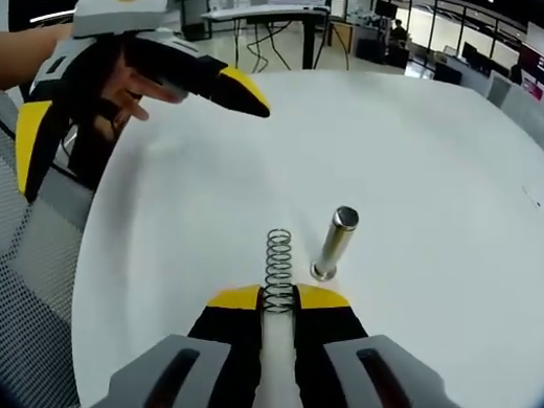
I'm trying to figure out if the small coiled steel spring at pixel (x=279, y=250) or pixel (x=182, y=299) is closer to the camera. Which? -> pixel (x=182, y=299)
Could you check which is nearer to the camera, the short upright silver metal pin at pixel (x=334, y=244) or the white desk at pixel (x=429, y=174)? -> the short upright silver metal pin
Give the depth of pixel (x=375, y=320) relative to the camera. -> 110 millimetres
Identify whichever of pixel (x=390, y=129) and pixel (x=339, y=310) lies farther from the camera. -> pixel (x=390, y=129)
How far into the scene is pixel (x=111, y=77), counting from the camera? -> 134 millimetres
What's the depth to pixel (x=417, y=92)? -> 391 millimetres
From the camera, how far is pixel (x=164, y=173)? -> 200 millimetres
